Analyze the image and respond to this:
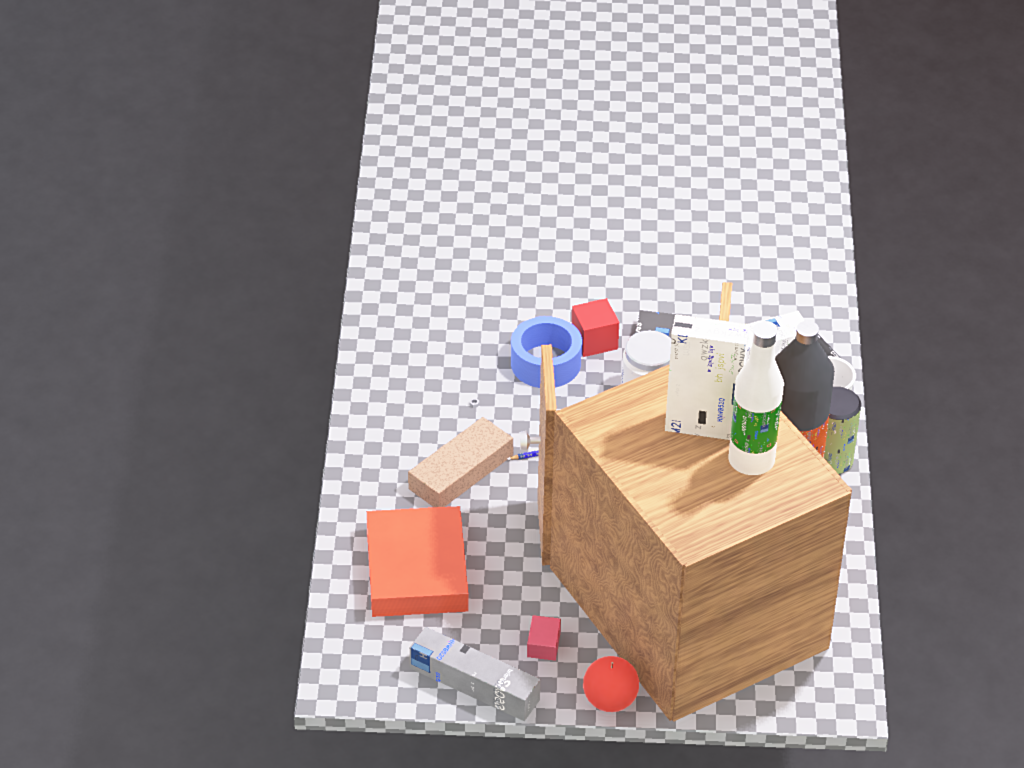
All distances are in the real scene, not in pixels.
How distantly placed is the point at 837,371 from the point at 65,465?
60.70 inches

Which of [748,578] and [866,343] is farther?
[866,343]

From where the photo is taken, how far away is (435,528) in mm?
3855

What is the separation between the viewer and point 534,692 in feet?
12.003

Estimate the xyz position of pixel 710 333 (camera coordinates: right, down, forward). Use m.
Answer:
(0.250, -0.064, 3.488)

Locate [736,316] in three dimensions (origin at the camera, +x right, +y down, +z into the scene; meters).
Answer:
(0.342, -0.103, 4.219)

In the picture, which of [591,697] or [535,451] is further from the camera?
[535,451]

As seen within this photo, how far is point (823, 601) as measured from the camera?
3674 mm

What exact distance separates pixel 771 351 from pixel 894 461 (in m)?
1.567

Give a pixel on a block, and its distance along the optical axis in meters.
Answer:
(596, 326), 4.120 meters

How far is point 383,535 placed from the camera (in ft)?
12.615

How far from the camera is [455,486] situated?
3.929 metres

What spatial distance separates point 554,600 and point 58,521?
4.318ft

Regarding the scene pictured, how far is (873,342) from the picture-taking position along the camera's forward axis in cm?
515.7

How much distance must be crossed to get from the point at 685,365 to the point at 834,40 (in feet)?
4.409

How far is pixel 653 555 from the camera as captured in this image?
3518 mm

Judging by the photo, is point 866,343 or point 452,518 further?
point 866,343

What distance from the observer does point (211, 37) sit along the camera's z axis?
5.782 metres
